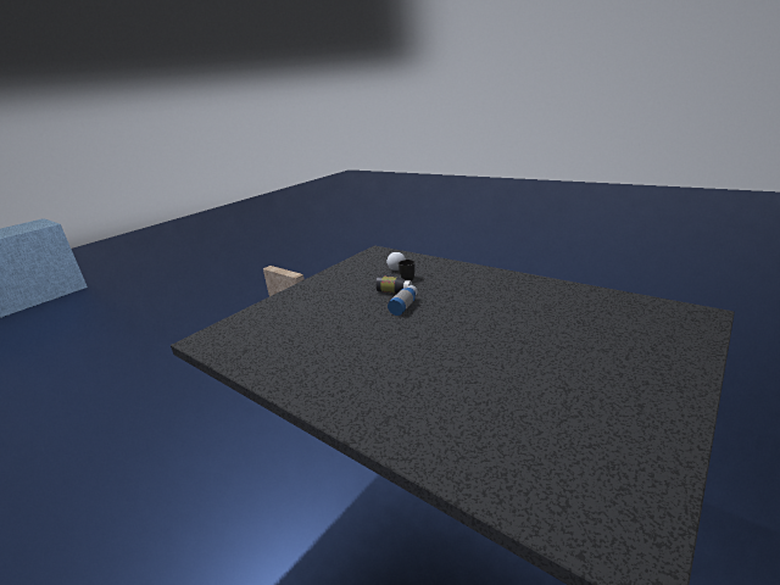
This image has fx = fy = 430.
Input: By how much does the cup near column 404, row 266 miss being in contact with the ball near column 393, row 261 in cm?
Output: 2.7
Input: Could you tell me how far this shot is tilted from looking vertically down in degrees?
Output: 65
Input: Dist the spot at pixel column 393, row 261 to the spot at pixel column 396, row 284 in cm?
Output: 15.7
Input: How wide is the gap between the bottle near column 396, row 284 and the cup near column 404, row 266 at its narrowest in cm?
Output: 4.8
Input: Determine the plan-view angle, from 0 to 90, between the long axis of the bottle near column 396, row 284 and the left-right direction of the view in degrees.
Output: 22
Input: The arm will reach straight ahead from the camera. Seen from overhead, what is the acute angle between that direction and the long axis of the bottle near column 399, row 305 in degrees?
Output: 29
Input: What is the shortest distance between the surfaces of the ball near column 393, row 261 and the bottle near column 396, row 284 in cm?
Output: 9.9
